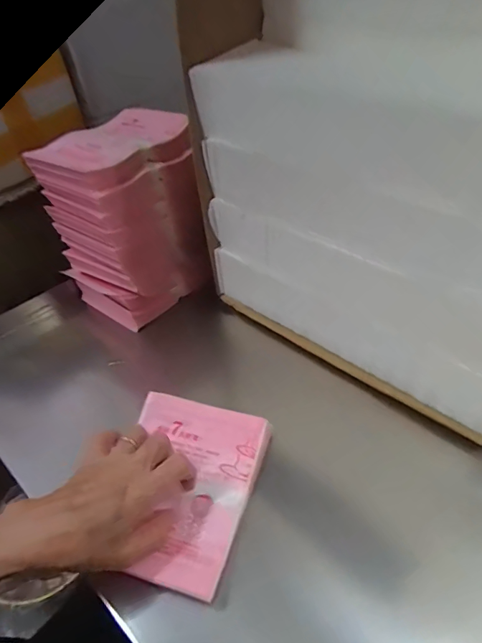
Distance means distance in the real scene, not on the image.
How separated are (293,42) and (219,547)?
51.7cm

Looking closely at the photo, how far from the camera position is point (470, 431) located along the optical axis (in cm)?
42.3

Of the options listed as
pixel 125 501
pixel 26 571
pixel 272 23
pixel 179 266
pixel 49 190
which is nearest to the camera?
pixel 26 571

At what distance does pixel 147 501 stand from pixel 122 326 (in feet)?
1.029

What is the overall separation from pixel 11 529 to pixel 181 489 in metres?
0.135

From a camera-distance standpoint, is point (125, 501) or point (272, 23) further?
point (272, 23)

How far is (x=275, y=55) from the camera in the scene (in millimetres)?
478

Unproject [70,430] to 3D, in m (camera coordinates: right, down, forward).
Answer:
(-0.424, 0.271, 1.108)

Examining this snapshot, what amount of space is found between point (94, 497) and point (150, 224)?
30.7 cm

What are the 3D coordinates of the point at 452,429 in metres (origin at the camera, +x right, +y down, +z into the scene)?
(0.206, 0.105, 0.433)

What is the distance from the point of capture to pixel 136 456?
371mm

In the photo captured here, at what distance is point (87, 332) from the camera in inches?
25.64

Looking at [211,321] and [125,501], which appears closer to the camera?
[125,501]

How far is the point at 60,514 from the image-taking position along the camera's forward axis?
311 mm

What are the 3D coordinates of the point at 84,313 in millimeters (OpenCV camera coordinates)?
(-218, -10, 617)

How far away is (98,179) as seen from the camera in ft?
1.474

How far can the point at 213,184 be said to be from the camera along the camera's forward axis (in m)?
0.504

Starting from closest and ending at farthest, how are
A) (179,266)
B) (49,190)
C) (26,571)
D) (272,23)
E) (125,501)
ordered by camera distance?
(26,571)
(125,501)
(272,23)
(49,190)
(179,266)

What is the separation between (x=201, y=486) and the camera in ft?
1.321

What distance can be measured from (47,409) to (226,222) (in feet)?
2.546

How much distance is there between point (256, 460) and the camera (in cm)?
41.6

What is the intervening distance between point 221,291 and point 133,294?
4.45 inches

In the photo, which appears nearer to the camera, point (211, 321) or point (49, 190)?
point (49, 190)
